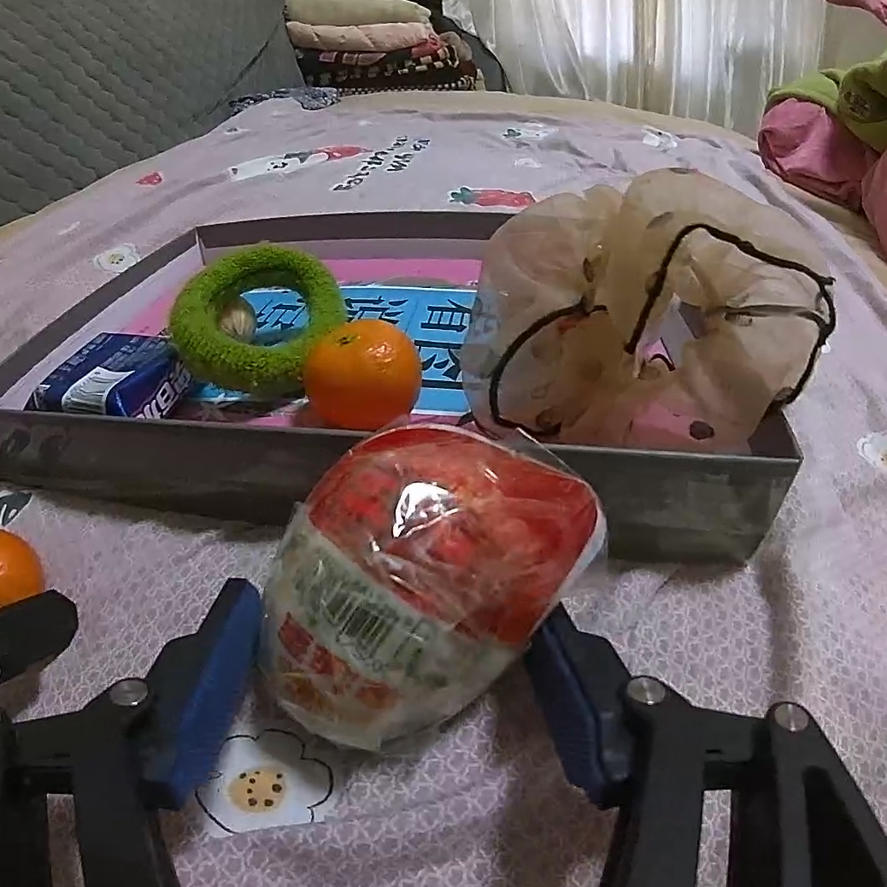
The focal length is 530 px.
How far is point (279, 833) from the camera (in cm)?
8.6
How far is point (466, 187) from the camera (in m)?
0.44
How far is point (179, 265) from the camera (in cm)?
32.1
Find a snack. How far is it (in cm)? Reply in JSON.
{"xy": [430, 550], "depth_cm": 9.1}
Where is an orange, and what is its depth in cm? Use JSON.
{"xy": [363, 373], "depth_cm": 15.9}
